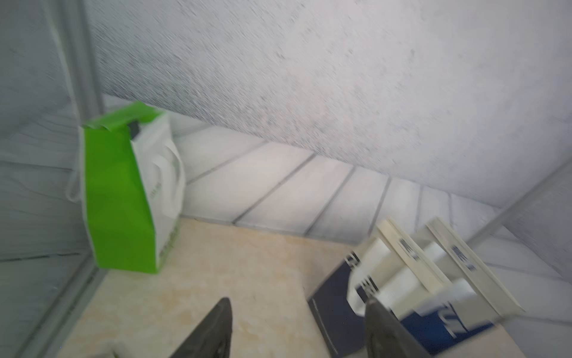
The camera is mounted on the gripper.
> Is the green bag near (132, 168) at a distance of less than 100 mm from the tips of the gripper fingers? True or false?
false
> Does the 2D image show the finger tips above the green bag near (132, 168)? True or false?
false
